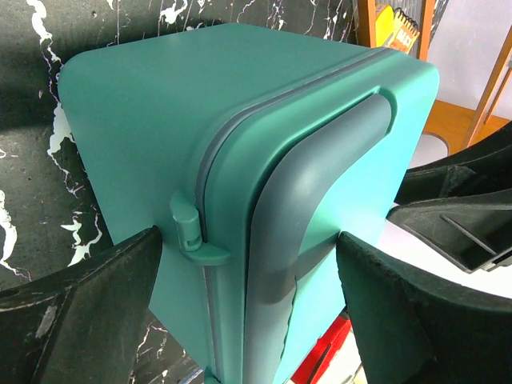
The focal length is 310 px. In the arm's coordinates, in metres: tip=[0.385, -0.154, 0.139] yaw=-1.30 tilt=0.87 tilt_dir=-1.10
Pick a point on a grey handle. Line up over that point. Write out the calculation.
Grey handle: pixel (315, 163)
Going straight down, the gripper lands at: (246, 234)
Gap right in the picture ≈ -0.002 m
Gap up in the picture ≈ 0.056 m
Picture right, in the arm's axes = (cos(yaw), sin(yaw)) = (cos(-1.30), sin(-1.30)) = (0.267, -0.964)
Picture up, in the arm's axes = (-sin(yaw), cos(yaw)) = (0.964, 0.267)
Move = gap right * picture right + gap up * picture up = -0.002 * (0.267, -0.964) + 0.056 * (0.964, 0.267) = (0.053, 0.017) m
Goal = tip + move = (0.385, -0.154) + (0.053, 0.017) = (0.438, -0.137) m
Length of the move = sqrt(0.053^2 + 0.017^2) = 0.056 m
Lined up already (within 0.02 m)? 0.056 >= 0.02, so no
